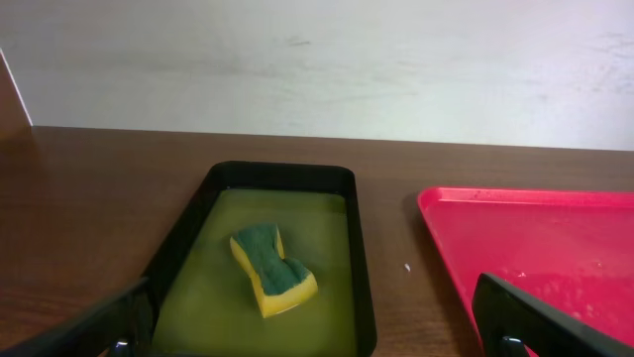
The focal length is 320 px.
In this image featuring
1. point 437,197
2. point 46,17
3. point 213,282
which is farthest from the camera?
point 46,17

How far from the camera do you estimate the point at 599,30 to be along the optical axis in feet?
1.727

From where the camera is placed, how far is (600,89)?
574 mm

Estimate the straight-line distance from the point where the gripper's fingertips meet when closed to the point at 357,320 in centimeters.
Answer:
20.1

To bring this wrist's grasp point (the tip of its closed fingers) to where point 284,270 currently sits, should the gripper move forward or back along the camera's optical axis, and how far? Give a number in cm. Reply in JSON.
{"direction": "forward", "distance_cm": 19.3}

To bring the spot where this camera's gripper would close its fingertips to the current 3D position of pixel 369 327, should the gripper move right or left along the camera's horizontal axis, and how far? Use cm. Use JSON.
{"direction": "right", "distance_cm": 4.0}

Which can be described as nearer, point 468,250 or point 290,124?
point 468,250

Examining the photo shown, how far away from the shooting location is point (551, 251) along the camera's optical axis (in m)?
0.364

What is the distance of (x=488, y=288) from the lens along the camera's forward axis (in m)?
0.089

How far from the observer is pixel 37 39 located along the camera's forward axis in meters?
0.541

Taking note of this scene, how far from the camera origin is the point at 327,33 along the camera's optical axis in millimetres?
533

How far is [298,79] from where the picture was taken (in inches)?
22.46

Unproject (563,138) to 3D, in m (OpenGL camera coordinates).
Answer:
(0.479, 0.080, -0.621)

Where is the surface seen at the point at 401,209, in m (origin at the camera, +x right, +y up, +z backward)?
(0.112, -0.040, -0.427)

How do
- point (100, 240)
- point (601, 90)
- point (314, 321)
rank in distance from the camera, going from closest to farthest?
1. point (314, 321)
2. point (100, 240)
3. point (601, 90)

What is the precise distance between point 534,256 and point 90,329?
1.358 feet

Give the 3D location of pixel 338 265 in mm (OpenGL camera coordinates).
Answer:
(21, -88, -332)

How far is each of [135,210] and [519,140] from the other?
2.204 ft

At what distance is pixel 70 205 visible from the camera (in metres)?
0.404

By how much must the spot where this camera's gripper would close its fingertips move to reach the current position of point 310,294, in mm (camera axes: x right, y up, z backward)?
(-5, -69, -192)

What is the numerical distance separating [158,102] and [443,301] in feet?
1.855

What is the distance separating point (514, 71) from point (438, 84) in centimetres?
13.3

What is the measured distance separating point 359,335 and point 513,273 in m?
0.189

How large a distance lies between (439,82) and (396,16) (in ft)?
0.452

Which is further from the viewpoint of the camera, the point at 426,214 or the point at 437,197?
the point at 437,197

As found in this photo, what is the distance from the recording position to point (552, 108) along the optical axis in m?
0.592

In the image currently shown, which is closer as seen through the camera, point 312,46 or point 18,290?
point 18,290
